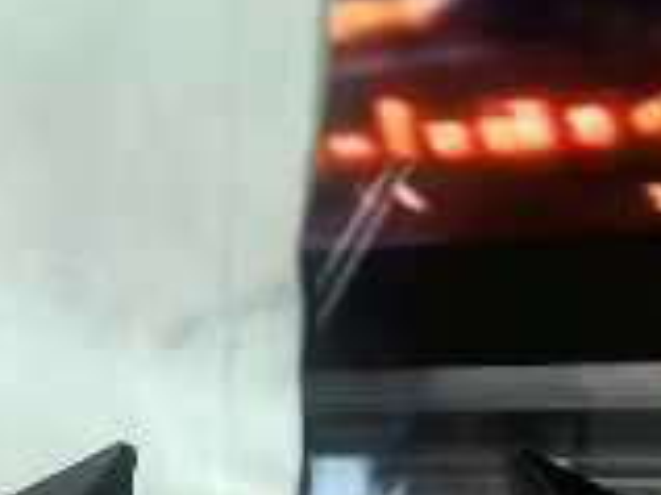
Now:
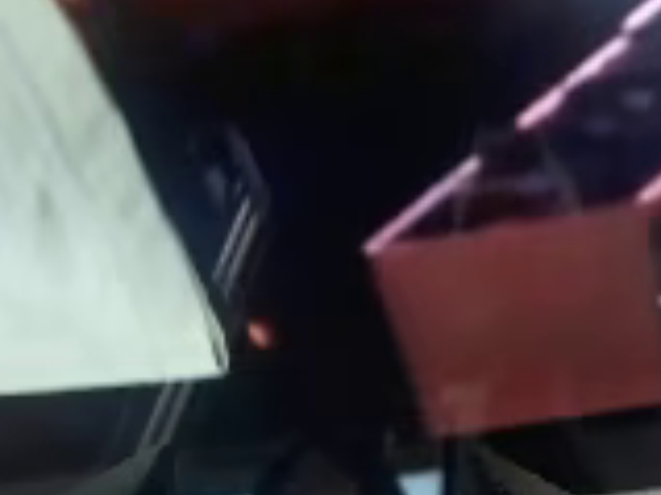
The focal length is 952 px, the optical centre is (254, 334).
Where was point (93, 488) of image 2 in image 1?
on the gripper
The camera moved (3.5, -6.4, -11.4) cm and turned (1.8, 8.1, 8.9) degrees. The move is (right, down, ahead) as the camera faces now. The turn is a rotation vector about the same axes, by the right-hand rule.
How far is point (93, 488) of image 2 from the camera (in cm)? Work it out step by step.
In image 1: it moves with the camera, so can't triangulate
Depth by eye ≈ 14.5 cm
